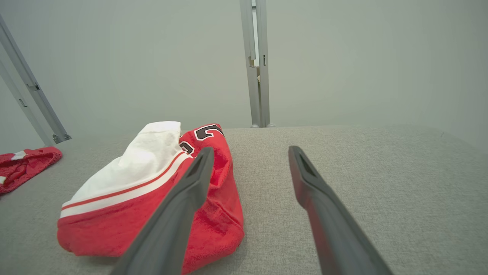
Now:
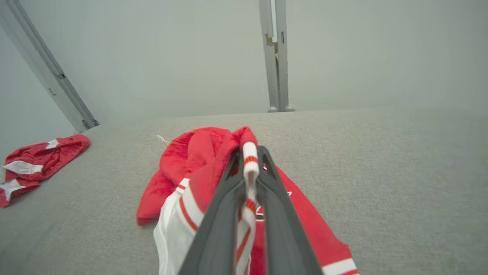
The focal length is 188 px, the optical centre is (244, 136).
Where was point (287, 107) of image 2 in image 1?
[269, 125]
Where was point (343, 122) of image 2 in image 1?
[321, 136]
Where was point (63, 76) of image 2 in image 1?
[37, 88]
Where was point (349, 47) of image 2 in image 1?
[323, 72]
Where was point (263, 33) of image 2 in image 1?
[246, 55]
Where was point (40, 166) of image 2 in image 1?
[3, 178]
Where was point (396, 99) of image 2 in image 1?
[366, 120]
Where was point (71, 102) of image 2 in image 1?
[43, 115]
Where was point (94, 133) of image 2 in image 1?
[66, 145]
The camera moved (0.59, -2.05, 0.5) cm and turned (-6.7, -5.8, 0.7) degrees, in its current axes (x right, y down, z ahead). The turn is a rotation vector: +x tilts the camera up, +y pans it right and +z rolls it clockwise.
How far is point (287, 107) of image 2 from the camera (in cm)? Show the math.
Match in image 1: (269, 125)
Lens distortion: small
Without the rotation = (269, 125) rotated by (6.7, 5.8, -0.7) degrees = (289, 102)
Parallax in y = 102 − 107 = -5 px, too small to triangulate
Depth by eye ≈ 73.1 cm
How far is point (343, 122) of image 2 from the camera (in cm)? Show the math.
Match in image 1: (321, 136)
Lens distortion: small
Without the rotation = (321, 136) rotated by (6.7, 5.8, -0.7) degrees = (345, 112)
Parallax in y = 112 − 122 = -10 px
Pixels from centre = 112 − 136 = -24 px
Depth = (focal length × move down − pixels from centre × move ahead) ÷ parallax = (188 × (-2.05) − (-24) × 0.5) ÷ (-10) = (-385.4 − (-12)) ÷ (-10) = -373.4 ÷ (-10) = 37.3 cm
